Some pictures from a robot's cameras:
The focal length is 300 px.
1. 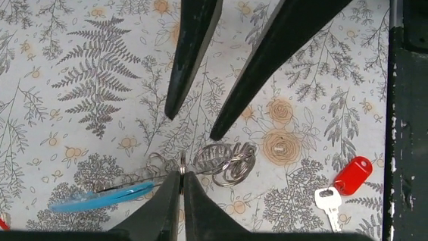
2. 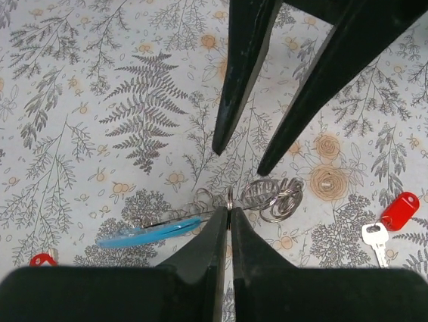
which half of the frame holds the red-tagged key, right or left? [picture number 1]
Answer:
Right
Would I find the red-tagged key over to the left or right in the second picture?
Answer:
Right
